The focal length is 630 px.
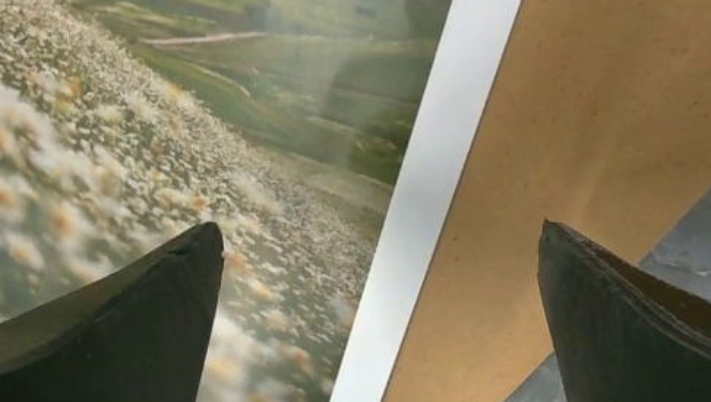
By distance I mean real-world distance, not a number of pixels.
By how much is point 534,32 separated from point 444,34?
0.023 metres

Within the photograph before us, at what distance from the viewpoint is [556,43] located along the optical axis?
157mm

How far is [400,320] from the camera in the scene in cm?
20.4

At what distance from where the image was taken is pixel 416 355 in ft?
0.687

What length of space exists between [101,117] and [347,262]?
93 millimetres

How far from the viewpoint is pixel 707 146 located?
0.533 ft

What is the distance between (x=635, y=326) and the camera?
0.091m

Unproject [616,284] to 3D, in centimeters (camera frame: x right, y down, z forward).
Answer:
(4.2, 1.3, 10.1)

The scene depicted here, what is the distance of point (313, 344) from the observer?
218 mm

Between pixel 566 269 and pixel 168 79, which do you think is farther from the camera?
pixel 168 79

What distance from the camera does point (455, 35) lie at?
164 millimetres

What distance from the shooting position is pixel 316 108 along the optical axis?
184 mm

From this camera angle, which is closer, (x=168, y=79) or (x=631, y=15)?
(x=631, y=15)

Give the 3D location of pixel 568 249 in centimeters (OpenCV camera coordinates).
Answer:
(4.2, 1.0, 12.5)

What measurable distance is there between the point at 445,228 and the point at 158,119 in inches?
3.79

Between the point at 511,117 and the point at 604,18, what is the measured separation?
0.113 ft

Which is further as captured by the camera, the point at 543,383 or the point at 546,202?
the point at 543,383

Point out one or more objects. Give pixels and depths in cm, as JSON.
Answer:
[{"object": "board", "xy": [673, 29], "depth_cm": 14.8}]
